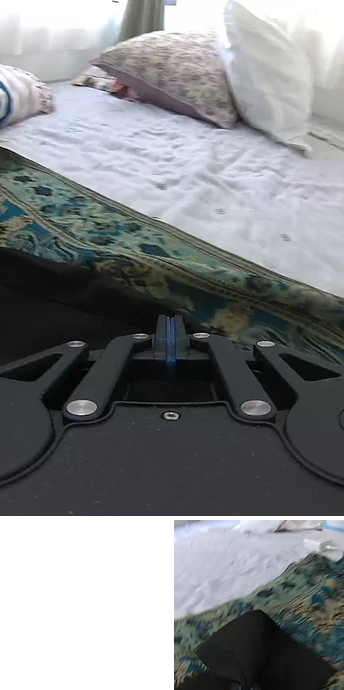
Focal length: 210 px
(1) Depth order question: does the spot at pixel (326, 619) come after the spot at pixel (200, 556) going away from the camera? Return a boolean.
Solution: false
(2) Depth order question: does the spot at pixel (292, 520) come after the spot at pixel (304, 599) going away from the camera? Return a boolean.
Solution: true
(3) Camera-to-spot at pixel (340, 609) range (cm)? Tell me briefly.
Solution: 29.0 cm from the camera.
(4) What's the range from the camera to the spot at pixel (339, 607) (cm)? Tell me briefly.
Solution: 29.3 cm from the camera.
